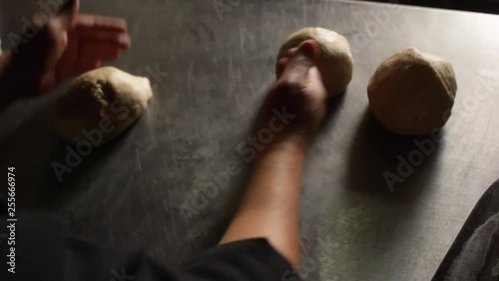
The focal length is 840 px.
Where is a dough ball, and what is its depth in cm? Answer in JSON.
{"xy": [101, 105], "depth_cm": 108.2}
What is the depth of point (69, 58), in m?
1.075
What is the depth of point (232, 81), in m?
1.160
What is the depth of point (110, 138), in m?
1.101
